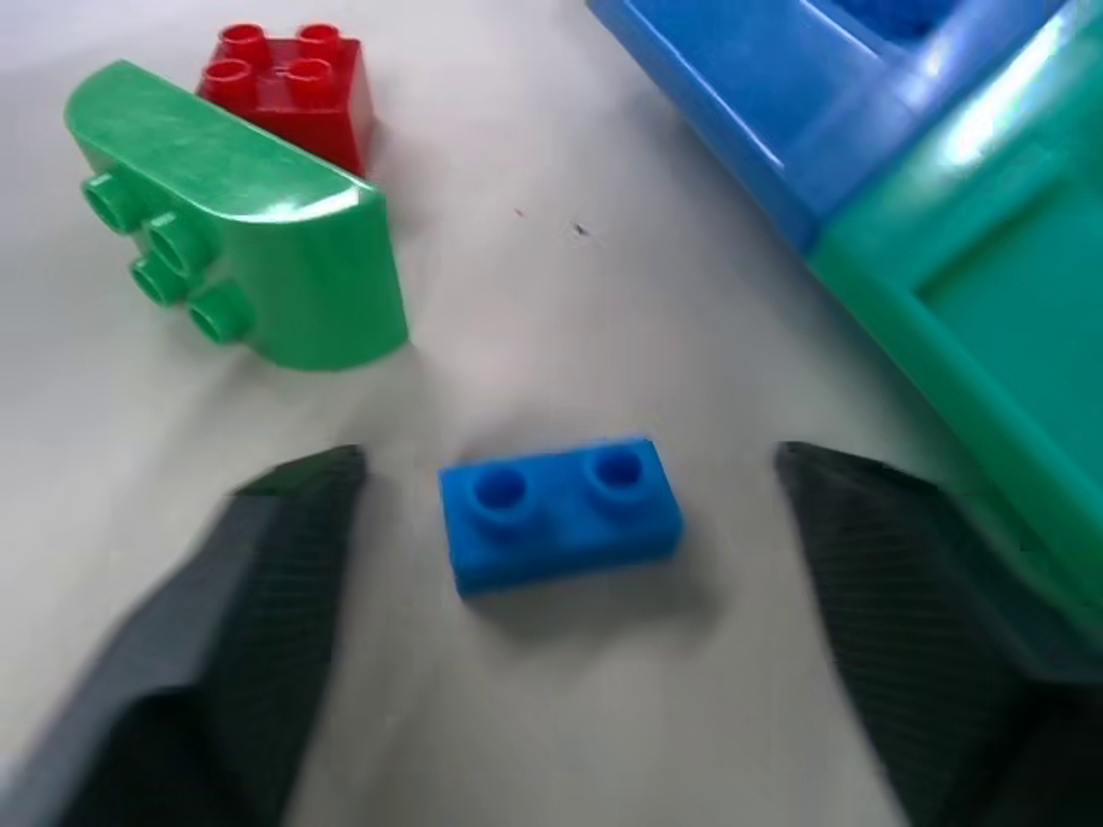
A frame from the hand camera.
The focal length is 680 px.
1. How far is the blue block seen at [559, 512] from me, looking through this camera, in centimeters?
Roughly 9.1 centimeters.
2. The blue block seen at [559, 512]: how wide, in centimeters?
Roughly 1.7 centimeters.
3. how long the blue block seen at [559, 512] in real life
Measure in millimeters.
Roughly 31 millimeters at its longest.
